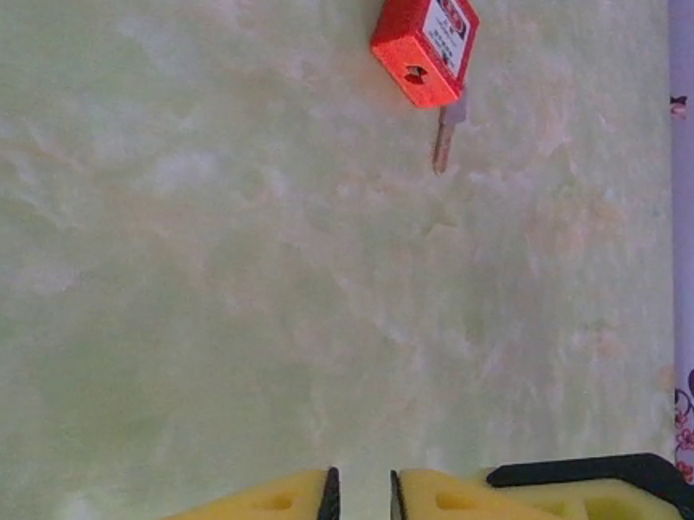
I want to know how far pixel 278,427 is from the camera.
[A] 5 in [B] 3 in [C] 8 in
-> [C] 8 in
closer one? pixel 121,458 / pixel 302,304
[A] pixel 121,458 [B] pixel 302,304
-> [A] pixel 121,458
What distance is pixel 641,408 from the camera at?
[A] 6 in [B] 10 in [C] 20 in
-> [C] 20 in
